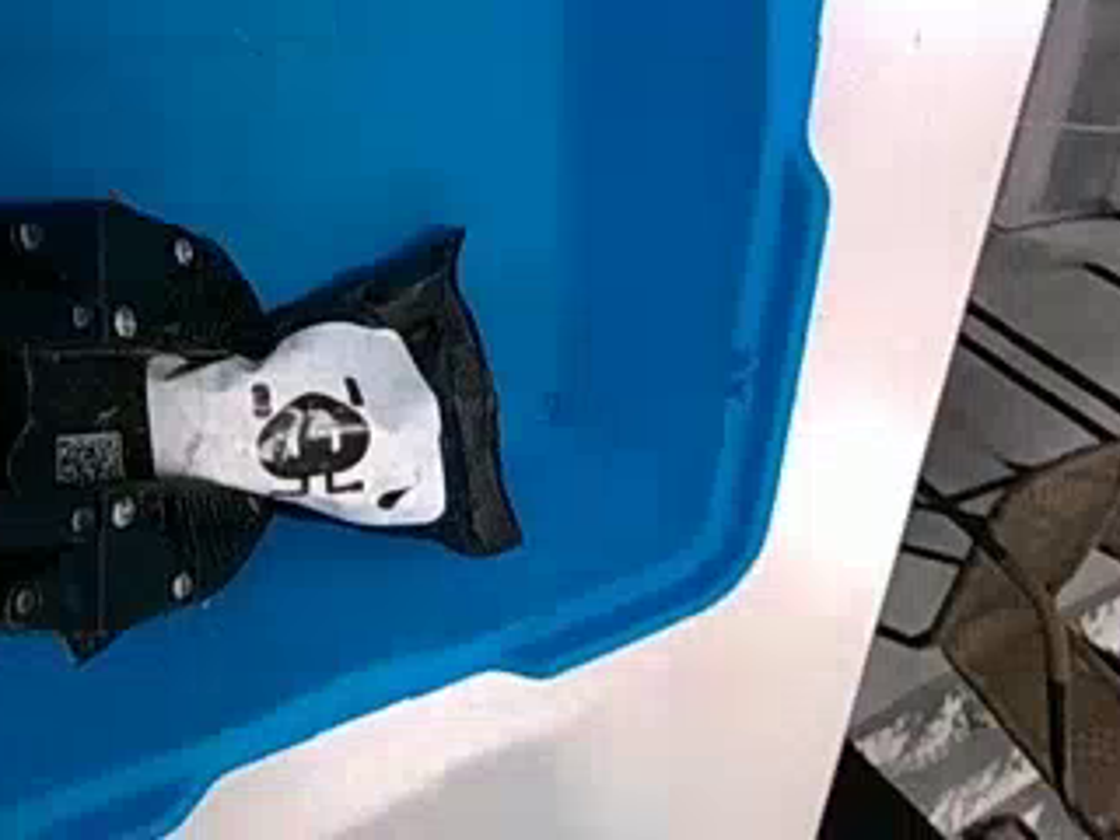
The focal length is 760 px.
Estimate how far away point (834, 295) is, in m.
0.30
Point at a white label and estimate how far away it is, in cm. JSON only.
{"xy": [376, 421], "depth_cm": 18.0}
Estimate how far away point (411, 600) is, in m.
0.20
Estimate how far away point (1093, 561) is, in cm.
261.8
